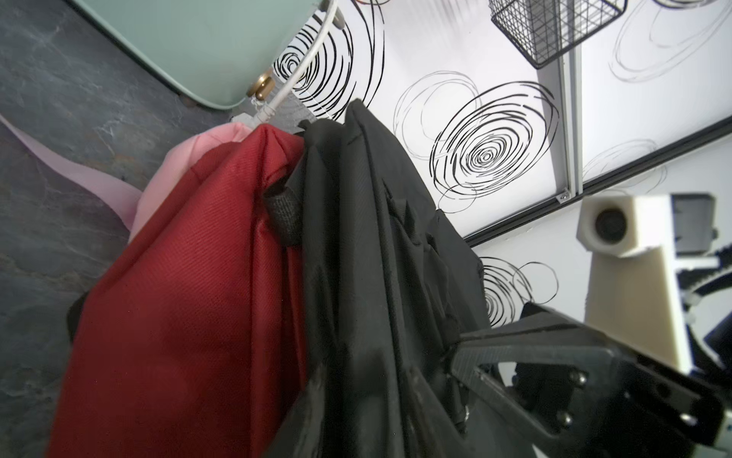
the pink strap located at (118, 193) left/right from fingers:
Left: 157 millimetres
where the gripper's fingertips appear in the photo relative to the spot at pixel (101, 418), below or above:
Above
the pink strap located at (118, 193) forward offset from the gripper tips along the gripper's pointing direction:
94 millimetres
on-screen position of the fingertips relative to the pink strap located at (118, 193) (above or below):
Below
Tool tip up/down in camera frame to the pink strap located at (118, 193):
Up
